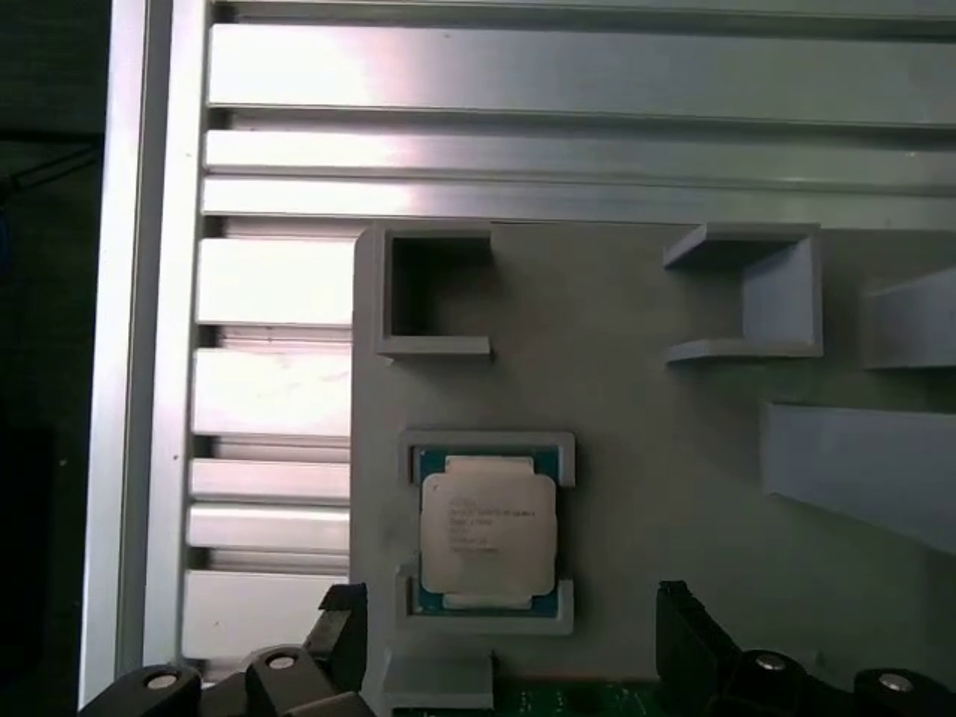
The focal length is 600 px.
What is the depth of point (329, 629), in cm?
11.7
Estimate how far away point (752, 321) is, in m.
0.198
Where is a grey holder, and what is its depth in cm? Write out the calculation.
Position in the image: (774, 257)
Endpoints: (740, 225), (745, 358)
Size in the image = sqrt((745 - 740)^2 + (358 - 225)^2) = 133 px
Physical size: about 3.8 cm
Distance from the camera = focal length * physical size / size in the image = 600 * 3.8 / 133 = 17.1 cm
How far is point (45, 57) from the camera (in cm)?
108.4
